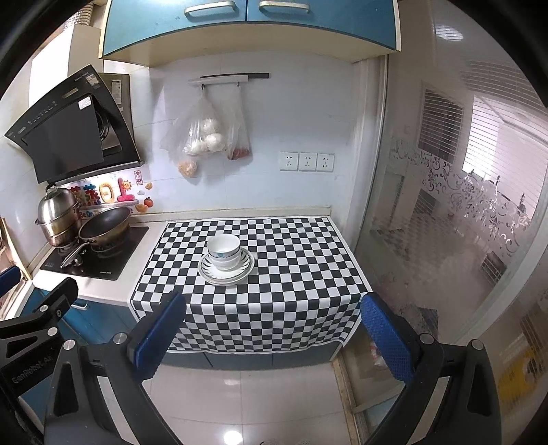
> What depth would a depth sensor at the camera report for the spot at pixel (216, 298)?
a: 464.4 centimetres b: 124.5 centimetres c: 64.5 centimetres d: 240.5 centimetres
c
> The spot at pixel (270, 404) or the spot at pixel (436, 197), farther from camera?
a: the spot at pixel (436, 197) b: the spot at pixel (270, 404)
b
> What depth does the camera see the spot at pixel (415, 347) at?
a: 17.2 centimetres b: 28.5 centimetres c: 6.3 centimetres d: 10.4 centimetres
c
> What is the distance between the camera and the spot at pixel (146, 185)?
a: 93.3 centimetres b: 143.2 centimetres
a
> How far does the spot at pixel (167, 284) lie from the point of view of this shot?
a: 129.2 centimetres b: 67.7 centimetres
b
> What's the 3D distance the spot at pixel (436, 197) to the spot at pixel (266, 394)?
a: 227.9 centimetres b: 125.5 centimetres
b
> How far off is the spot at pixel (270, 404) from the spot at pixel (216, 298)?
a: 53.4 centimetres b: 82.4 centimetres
b
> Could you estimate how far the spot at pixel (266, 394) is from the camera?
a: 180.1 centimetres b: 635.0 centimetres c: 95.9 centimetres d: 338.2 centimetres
c
